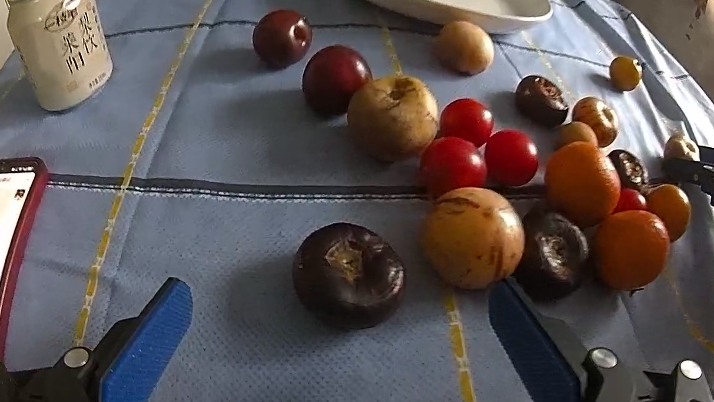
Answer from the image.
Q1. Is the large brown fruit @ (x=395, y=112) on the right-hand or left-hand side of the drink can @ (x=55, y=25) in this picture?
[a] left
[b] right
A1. b

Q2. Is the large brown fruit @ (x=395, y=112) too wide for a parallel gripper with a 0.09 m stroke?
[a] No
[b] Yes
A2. a

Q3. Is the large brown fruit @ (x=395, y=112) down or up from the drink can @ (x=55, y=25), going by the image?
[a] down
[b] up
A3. a

